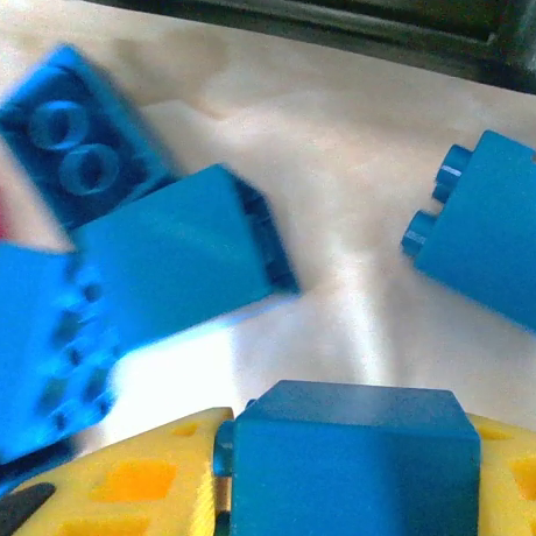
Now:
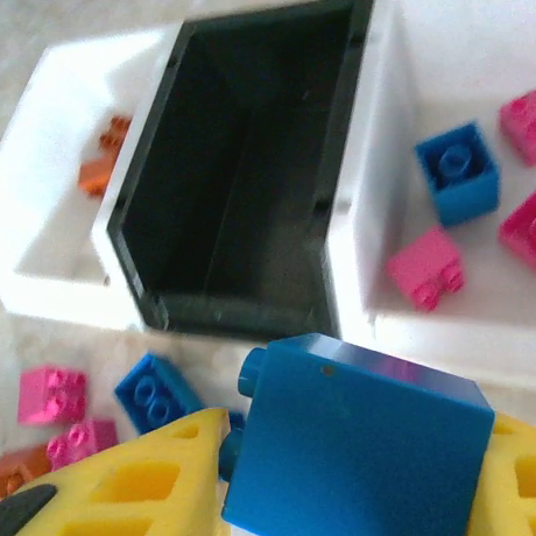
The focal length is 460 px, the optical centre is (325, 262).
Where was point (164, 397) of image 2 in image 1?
[105, 147]
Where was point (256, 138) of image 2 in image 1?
out of view
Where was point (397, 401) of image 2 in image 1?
moved
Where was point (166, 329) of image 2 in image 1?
out of view
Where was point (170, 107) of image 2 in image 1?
out of view
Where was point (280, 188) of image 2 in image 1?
out of view
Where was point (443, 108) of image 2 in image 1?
out of view
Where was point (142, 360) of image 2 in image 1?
[54, 59]
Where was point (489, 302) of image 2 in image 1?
out of view
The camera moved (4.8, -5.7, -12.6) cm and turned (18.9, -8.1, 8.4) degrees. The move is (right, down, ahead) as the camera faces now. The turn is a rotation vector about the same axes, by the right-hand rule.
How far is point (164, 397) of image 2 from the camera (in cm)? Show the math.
Match in image 1: (105, 147)
Lens distortion: small
Without the rotation = (105, 147) rotated by (-18.9, 8.1, -8.4) degrees = (181, 329)
Shift in y = 329 − 397 = -68 px
Pixels from centre = 329 − 262 = 67 px
Depth = (focal length × move down − pixels from centre × move ahead) ÷ shift = (460 × (-5.7) − 67 × (-12.6)) ÷ (-68) = (-2622 − (-844.2)) ÷ (-68) = -1777.8 ÷ (-68) = 26.1 cm
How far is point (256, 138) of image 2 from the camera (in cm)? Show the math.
Match in image 1: out of view, so can't triangulate
Depth by eye ≈ 32.2 cm
